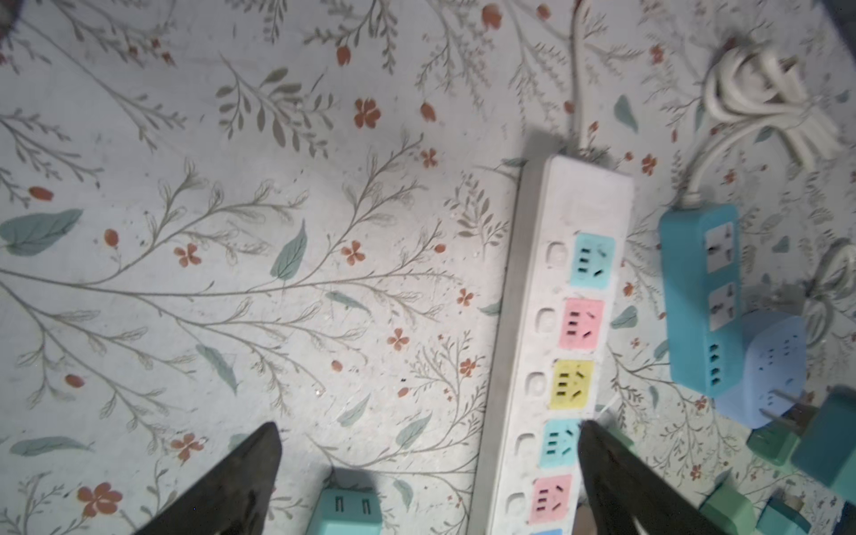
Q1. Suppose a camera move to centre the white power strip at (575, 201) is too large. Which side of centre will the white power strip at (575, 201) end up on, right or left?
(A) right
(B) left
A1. (B) left

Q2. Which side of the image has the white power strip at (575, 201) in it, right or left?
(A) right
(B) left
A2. (A) right

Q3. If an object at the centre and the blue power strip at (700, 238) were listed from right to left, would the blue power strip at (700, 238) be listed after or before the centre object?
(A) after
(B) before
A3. (B) before

